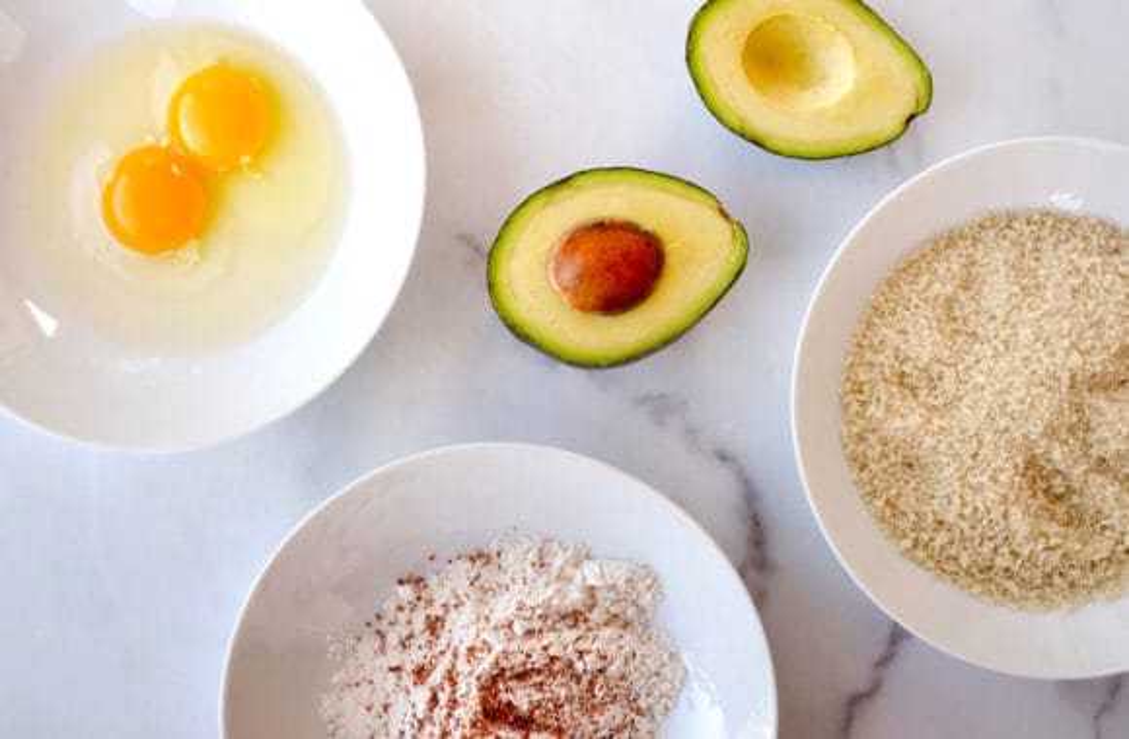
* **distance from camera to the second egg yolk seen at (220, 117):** 65.0cm
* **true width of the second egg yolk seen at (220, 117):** 3.8cm
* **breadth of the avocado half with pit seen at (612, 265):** 6.9cm
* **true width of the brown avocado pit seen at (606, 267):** 3.3cm
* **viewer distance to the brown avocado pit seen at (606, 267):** 60.4cm
